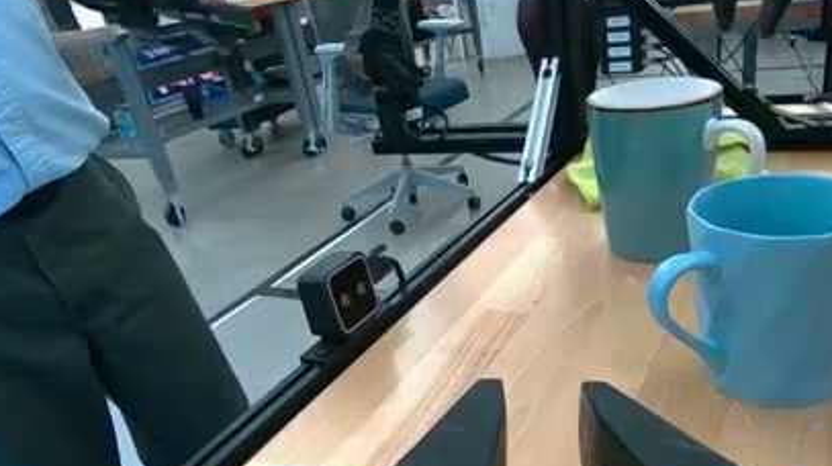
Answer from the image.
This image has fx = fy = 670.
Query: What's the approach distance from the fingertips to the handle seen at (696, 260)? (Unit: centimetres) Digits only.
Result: 20.7
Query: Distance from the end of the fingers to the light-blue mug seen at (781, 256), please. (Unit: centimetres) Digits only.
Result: 22.1
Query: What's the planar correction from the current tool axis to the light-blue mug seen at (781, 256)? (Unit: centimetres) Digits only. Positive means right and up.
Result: [+12.1, -2.6]
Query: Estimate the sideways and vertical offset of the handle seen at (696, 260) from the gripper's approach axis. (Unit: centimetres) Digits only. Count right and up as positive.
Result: [+9.1, -3.5]
